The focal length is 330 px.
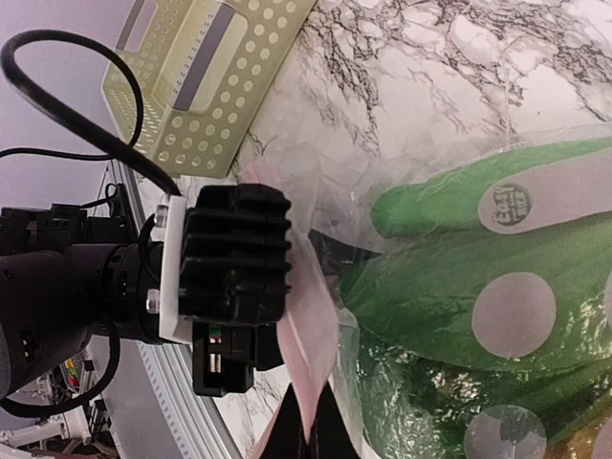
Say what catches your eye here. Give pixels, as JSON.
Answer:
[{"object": "green leafy vegetable", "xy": [449, 306]}]

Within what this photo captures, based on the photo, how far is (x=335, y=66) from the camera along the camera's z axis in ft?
0.71

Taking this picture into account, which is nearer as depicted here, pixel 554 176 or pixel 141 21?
pixel 554 176

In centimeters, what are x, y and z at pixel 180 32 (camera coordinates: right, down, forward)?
(-17.2, -28.2, 40.2)

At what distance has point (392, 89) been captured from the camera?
0.612 feet

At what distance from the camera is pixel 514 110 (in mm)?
137

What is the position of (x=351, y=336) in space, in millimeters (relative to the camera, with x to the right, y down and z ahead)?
(28, 58, 167)

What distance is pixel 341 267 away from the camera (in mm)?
188

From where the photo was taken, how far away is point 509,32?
135 millimetres

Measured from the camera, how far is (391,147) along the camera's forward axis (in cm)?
18.7

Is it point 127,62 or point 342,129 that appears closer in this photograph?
point 342,129

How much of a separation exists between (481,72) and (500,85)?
1.4 centimetres

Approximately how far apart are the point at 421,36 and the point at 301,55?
0.10 m

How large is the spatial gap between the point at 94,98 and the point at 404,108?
1.791 ft

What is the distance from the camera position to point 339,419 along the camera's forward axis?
7.0 centimetres

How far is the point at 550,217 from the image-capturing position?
0.12 metres

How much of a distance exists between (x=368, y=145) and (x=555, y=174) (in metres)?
0.11

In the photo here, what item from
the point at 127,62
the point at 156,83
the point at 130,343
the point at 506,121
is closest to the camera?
the point at 506,121
